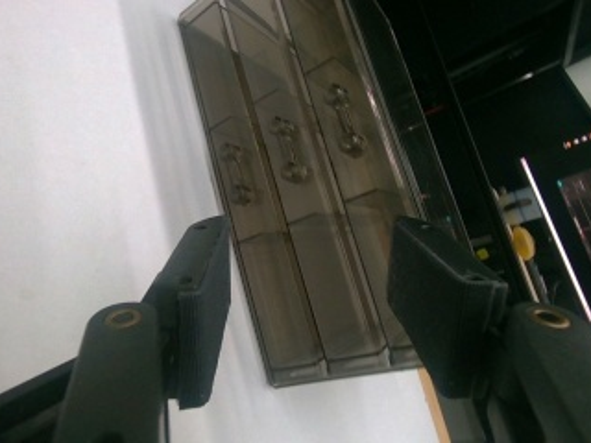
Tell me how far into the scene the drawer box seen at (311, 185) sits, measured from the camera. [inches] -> 8.1 inches
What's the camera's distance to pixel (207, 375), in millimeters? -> 74 millimeters
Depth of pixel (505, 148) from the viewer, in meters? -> 1.712 meters
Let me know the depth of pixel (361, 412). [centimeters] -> 30.2 centimeters
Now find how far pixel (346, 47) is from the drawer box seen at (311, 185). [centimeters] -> 7.0 centimeters
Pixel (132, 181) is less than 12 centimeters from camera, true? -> no
